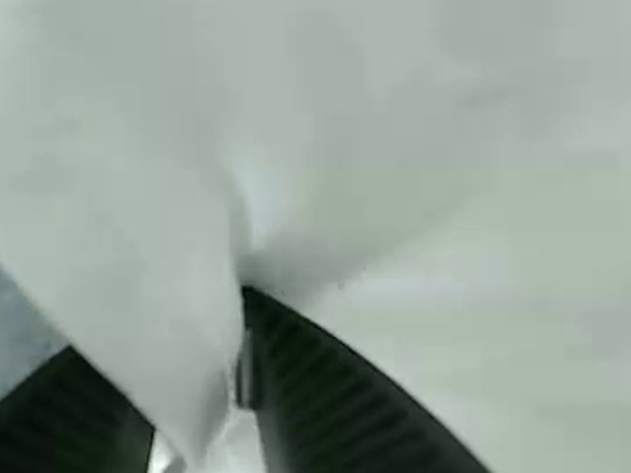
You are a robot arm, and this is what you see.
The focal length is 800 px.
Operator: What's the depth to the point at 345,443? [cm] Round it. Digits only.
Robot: 12
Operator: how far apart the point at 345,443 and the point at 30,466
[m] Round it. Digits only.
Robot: 0.04
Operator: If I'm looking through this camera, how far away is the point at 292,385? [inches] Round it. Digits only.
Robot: 5
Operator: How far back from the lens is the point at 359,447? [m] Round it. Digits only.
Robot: 0.12
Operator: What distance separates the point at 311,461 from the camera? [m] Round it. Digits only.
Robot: 0.12
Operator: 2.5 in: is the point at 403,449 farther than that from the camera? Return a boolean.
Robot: true
